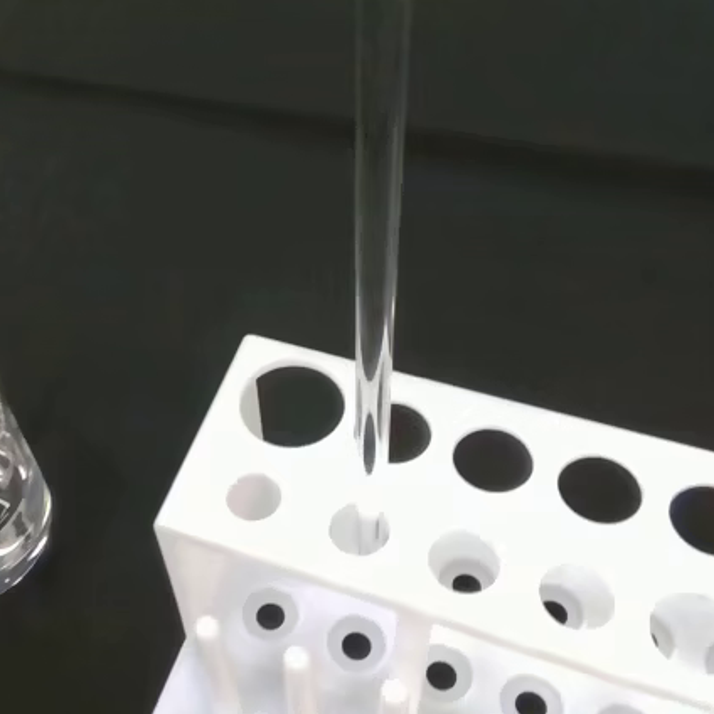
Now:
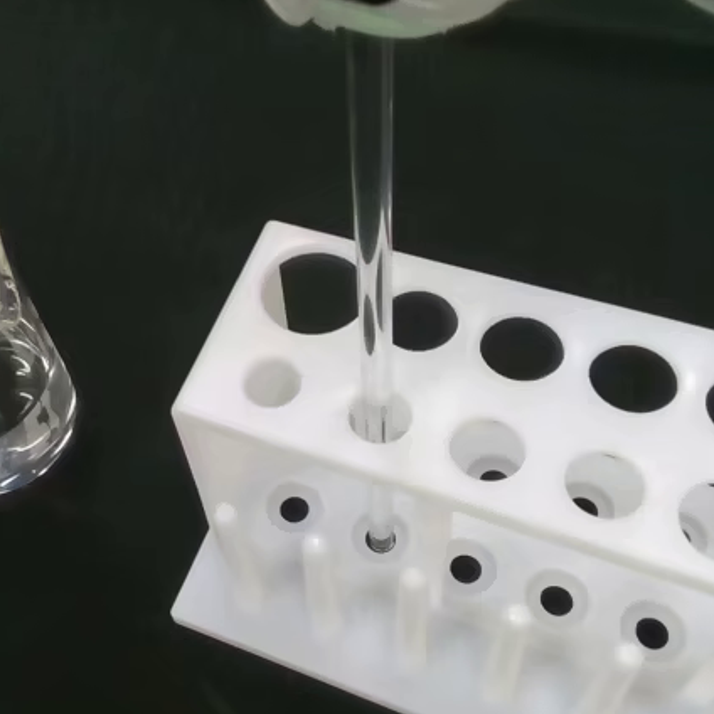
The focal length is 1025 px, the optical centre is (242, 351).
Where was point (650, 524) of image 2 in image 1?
[621, 636]
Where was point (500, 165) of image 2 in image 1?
[463, 272]
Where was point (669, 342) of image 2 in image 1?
[632, 454]
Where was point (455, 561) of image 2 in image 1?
[431, 668]
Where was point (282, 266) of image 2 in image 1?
[259, 379]
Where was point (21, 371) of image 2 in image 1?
out of view
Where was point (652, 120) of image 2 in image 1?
[605, 230]
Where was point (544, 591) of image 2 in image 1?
[519, 697]
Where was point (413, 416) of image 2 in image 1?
[390, 528]
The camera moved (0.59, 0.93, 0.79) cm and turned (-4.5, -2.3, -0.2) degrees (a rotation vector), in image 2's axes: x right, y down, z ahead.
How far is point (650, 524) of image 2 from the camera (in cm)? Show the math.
In image 1: (621, 636)
Lens distortion: small
Corrected for the turn = (621, 636) rotated by (4.5, 2.3, 0.2) degrees = (660, 556)
Shift in y = 556 − 524 = 32 px
Pixels from centre = 556 − 351 = 205 px
Depth = (focal length × move down − pixels from centre × move ahead) / shift = (1025 × 0.93 − 205 × 0.79) / 32 = (953.25 − 161.95) / 32 = 791.3 / 32 = 24.7 cm
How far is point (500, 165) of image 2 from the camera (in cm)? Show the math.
In image 1: (463, 272)
Lens distortion: small
Corrected for the turn = (463, 272) rotated by (4.5, 2.3, 0.2) degrees = (509, 190)
Shift in y = 190 − 165 = 25 px
Pixels from centre = 190 − 351 = -161 px
Depth = (focal length × move down − pixels from centre × move ahead) / shift = (1025 × 0.93 − (-161) × 0.79) / 25 = (953.25 − (-127.19)) / 25 = 1080.44 / 25 = 43.2 cm
